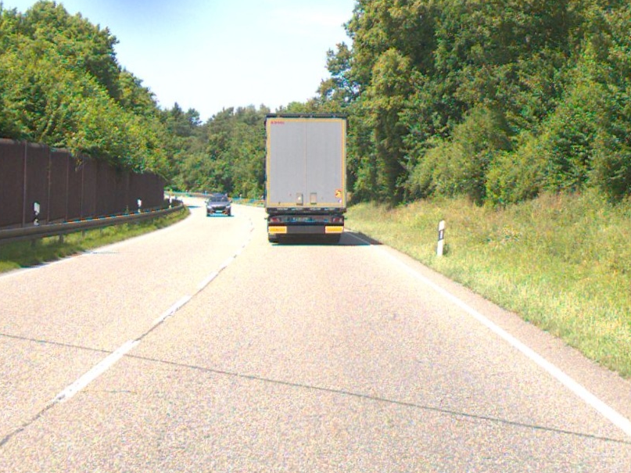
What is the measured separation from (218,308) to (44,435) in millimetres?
9274

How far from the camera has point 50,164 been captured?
44.2 m

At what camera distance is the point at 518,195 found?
1799 inches

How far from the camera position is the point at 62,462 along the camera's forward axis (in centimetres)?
741

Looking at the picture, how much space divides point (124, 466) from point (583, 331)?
24.7 ft

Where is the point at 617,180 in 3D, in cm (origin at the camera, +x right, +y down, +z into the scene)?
(801, -139, 3316)

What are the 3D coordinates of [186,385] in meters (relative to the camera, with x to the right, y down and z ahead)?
(-1.06, 1.17, 10.54)

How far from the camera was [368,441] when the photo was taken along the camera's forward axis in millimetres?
7958

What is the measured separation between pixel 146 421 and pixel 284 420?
3.07 ft

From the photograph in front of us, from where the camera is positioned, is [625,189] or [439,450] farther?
[625,189]

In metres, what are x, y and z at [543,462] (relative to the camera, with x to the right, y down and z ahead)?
(1.34, 1.26, 7.37)

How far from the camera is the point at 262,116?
1530 inches

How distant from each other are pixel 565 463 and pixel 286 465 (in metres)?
1.63

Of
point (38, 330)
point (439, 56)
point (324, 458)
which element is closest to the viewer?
point (324, 458)

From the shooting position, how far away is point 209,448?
25.4 ft

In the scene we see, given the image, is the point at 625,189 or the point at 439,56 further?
the point at 439,56

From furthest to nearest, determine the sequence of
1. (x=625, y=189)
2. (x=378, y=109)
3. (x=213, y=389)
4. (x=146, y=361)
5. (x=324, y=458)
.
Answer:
(x=378, y=109) > (x=625, y=189) > (x=146, y=361) > (x=213, y=389) > (x=324, y=458)

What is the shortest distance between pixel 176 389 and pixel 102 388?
0.60 meters

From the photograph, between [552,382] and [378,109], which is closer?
[552,382]

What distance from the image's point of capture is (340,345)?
13092 millimetres

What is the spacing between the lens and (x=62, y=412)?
9.17 m

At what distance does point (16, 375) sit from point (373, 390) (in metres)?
3.23

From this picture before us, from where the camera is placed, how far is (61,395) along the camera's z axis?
9.81 meters
